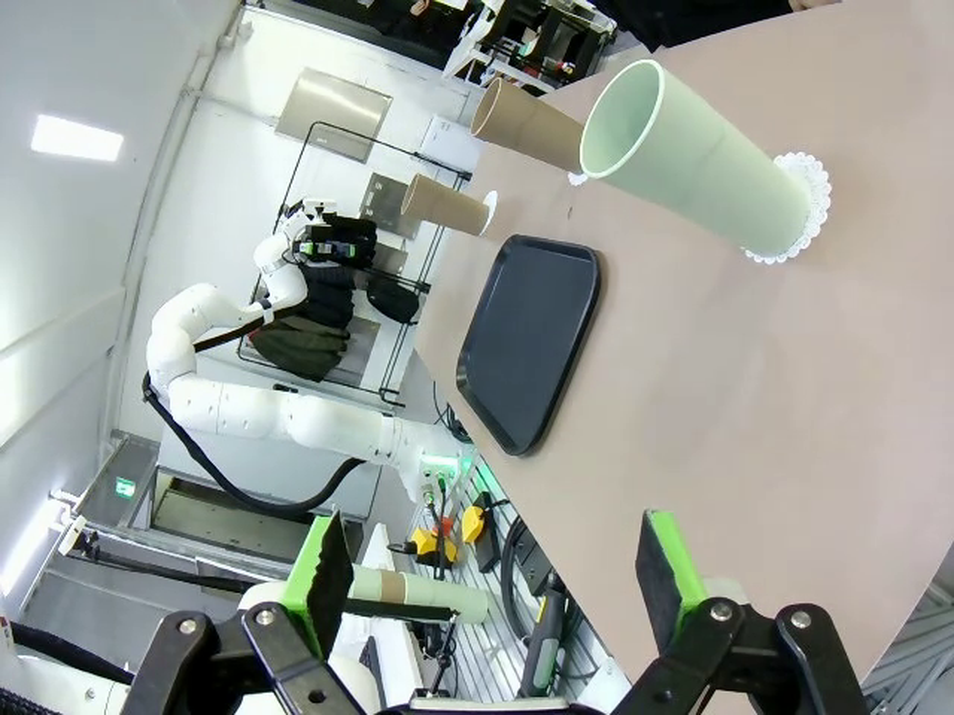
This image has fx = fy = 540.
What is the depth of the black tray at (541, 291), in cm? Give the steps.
True size ≈ 26.3 cm
Edge pixels: (489, 430), (561, 243)
Size in pixels = √((561 - 489)² + (430 - 243)²) = 200 px
Depth = focal length × true size / size in pixels = 540 × 26.3 / 200 = 71.0 cm
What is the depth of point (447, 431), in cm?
119.0
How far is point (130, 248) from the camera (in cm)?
346.8
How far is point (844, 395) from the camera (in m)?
0.280
